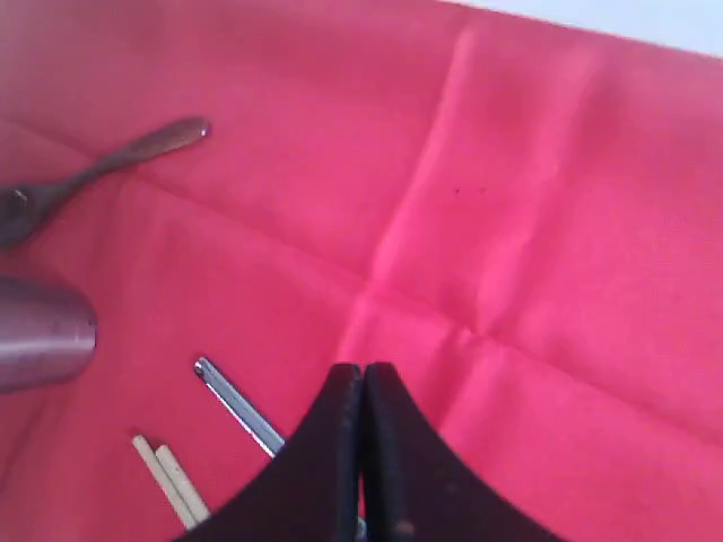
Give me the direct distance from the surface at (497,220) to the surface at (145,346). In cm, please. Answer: 20.2 cm
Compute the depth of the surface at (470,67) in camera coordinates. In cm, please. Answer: 25.8 cm
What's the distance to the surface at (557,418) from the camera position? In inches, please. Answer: 8.7 in
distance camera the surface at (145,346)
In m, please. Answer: 0.310 m
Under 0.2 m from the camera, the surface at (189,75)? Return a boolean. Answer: false
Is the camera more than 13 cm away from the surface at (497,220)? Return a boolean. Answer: true
